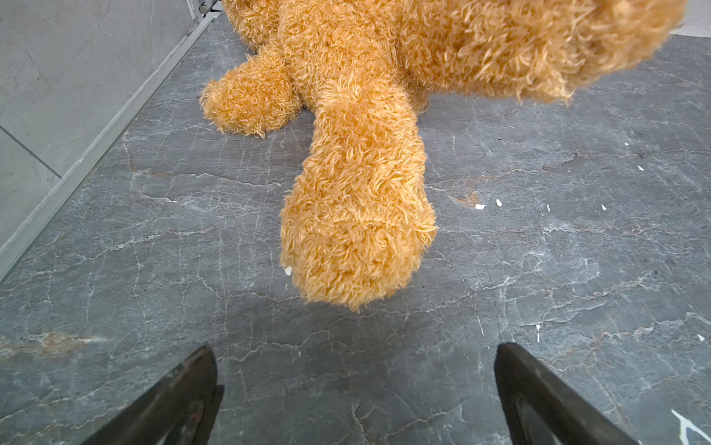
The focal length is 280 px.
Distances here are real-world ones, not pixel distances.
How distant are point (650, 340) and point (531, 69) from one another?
0.500 ft

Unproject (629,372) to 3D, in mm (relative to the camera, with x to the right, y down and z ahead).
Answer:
(136, 69, 143)

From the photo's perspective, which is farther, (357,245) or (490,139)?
(490,139)

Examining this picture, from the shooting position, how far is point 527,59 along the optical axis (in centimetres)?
9.6

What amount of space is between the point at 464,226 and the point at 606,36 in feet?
0.374

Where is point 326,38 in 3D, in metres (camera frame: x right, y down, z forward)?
(-0.017, -0.105, 0.168)

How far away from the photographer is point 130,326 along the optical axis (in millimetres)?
147

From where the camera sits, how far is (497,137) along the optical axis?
224mm

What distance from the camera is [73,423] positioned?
0.127 m

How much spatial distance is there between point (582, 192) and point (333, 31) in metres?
0.198

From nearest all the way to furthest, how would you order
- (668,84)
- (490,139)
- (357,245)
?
1. (357,245)
2. (490,139)
3. (668,84)

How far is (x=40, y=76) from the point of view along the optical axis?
0.222 meters

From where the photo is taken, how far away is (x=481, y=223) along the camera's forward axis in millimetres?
184

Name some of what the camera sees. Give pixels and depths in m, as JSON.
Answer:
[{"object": "floor", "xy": [569, 272], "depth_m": 0.168}]

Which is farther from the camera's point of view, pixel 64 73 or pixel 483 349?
pixel 64 73

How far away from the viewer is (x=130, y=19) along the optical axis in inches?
11.44

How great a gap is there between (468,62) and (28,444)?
0.233 m

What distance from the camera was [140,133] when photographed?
215mm
